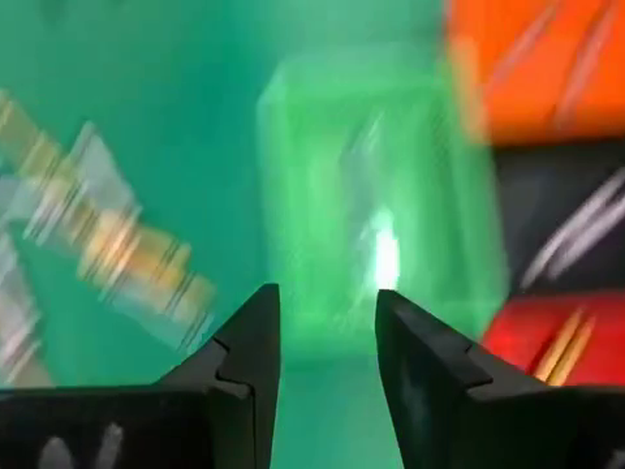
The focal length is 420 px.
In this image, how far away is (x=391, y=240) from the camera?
0.938 feet

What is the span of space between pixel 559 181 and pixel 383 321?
252mm

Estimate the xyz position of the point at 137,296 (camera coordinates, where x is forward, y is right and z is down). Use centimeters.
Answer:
(28.3, -12.0, 4.3)

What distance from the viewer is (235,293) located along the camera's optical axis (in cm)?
28.4

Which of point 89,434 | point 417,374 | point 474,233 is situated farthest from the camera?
point 474,233

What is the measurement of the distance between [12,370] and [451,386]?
1.037 feet

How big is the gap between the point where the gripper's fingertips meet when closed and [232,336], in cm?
3.8

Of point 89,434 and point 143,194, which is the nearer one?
point 89,434

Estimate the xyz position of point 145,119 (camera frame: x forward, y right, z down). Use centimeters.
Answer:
(30.0, -12.2, -8.4)

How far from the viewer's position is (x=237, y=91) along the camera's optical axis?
0.303 m

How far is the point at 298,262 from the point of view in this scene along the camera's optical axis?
0.285m

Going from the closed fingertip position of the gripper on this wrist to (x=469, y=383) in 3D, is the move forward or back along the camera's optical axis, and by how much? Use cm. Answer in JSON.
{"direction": "back", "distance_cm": 4.8}

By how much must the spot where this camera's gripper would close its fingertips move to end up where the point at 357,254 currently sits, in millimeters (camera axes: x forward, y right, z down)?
(176, 25, -6)

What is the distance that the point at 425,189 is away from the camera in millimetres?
290

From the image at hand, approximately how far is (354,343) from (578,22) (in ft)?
0.873

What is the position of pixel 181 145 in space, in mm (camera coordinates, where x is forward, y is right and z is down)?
(298, -94, -64)

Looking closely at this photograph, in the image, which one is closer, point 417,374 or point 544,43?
point 417,374

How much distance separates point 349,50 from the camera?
1.004 ft

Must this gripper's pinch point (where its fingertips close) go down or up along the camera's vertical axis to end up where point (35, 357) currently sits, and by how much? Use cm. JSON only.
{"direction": "down", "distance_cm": 6.6}

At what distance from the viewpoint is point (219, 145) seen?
0.977ft

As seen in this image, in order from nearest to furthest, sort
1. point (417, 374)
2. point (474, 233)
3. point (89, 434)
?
1. point (89, 434)
2. point (417, 374)
3. point (474, 233)

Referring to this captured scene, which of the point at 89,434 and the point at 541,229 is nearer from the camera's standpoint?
the point at 89,434

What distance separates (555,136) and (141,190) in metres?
0.285

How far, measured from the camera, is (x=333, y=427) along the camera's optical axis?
27.3cm

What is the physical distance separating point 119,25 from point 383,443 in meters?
0.350

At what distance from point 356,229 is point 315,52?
13.3cm

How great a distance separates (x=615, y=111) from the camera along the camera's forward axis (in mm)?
284
